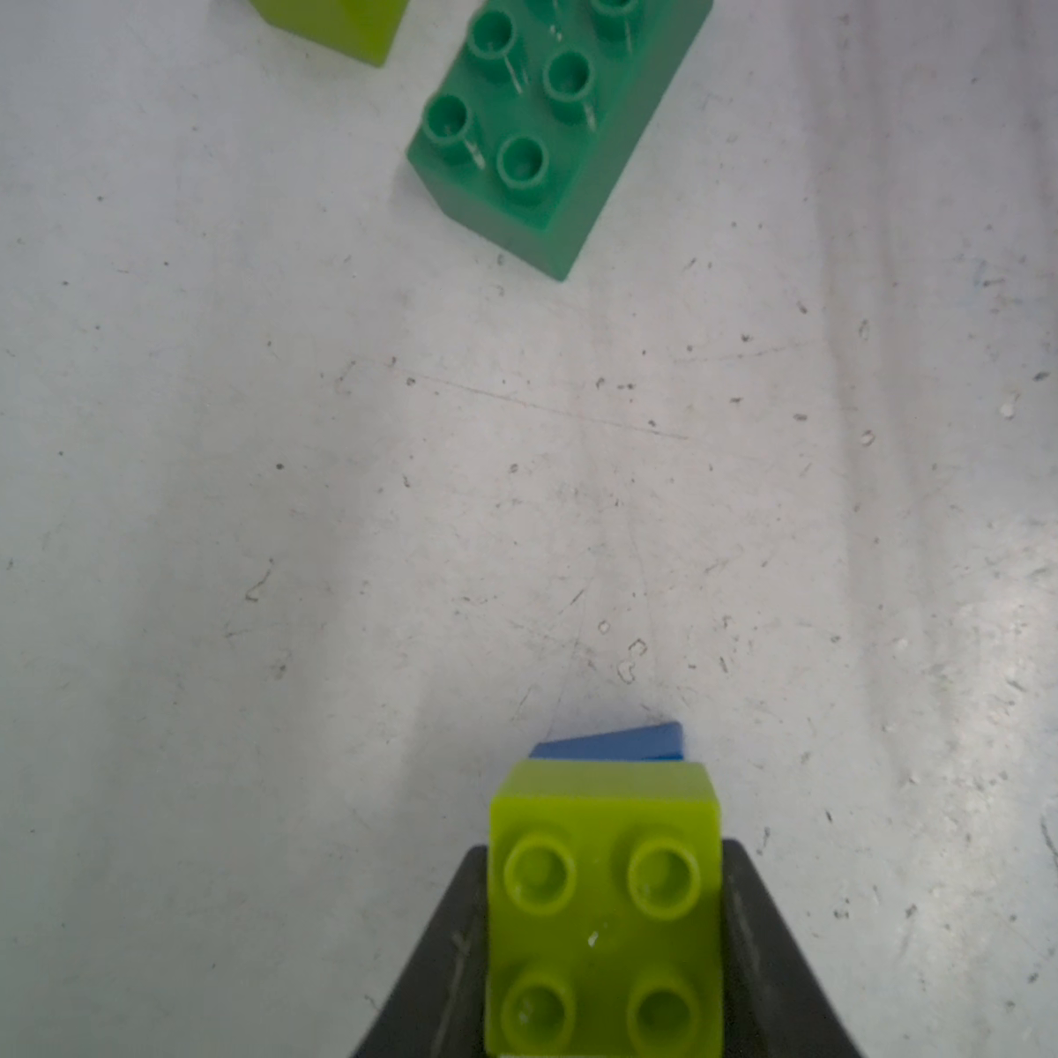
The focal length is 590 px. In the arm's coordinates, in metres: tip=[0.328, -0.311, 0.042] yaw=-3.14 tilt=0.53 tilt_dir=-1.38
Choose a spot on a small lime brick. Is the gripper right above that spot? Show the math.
Small lime brick: at (604, 916)
Spot straight below the gripper: (601, 867)
Gap right in the picture ≈ 0.003 m
Gap up in the picture ≈ 0.004 m
Picture right, in the arm's axes = (cos(yaw), sin(yaw)) = (cos(-3.14), sin(-3.14)) = (-1.000, -0.002)
Picture up, in the arm's axes = (-sin(yaw), cos(yaw)) = (0.002, -1.000)
Move = gap right × picture right + gap up × picture up = 0.003 × (-1.000, -0.002) + 0.004 × (0.002, -1.000) = (-0.003, -0.004) m
New position = tip + move = (0.328, -0.311) + (-0.003, -0.004) = (0.325, -0.315) m
Distance to move = √((-0.003)² + (-0.004)²) = 0.005 m
Lined up (within 0.02 m)? 0.005 < 0.02, so yes
